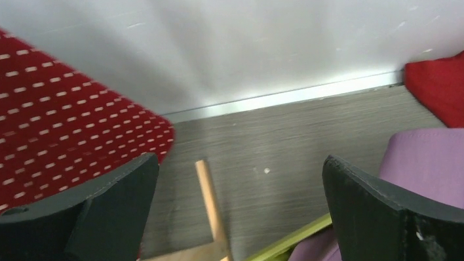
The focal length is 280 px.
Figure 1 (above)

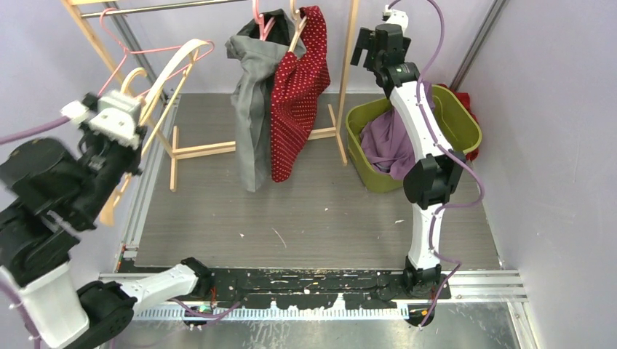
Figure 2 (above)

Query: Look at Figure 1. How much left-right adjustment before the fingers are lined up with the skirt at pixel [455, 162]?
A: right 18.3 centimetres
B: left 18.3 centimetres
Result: A: right 18.3 centimetres
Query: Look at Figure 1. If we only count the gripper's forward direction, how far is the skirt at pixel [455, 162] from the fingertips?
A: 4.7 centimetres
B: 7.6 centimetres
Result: A: 4.7 centimetres
